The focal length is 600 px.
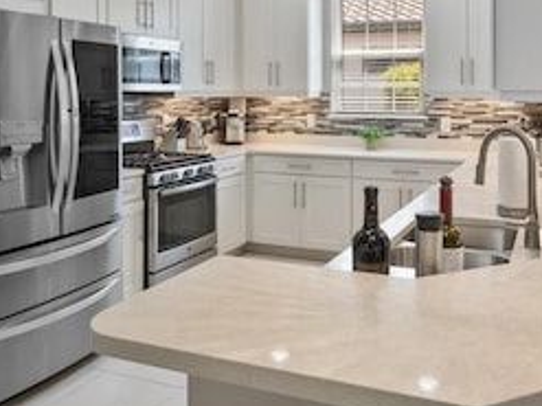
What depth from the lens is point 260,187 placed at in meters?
5.04

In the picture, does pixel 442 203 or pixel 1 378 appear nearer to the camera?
pixel 442 203

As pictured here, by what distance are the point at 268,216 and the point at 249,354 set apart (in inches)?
158

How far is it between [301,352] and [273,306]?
219 millimetres

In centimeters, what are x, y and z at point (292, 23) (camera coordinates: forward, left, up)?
(492, -20, 153)

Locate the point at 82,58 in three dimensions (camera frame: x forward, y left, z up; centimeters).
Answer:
(305, 93, 74)

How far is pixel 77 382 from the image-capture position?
3.18m

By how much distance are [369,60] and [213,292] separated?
4.17 meters

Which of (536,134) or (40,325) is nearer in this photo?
(40,325)

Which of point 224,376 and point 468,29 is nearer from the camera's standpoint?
point 224,376

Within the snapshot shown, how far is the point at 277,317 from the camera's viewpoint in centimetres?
116

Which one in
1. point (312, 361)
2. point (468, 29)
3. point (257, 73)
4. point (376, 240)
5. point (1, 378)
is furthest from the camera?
point (257, 73)

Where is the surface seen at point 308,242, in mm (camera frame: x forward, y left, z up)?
(4895, -323, -285)

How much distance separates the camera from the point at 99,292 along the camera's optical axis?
3324 mm

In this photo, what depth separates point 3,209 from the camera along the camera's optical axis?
272 centimetres

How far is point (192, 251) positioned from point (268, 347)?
11.1 feet

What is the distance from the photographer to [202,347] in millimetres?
1037

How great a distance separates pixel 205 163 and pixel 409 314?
134 inches

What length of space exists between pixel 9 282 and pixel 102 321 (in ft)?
5.99

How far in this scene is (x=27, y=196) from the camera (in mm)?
2822

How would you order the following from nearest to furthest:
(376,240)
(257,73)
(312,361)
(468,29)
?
1. (312,361)
2. (376,240)
3. (468,29)
4. (257,73)

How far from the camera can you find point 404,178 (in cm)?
450

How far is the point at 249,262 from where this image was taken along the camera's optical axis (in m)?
1.50
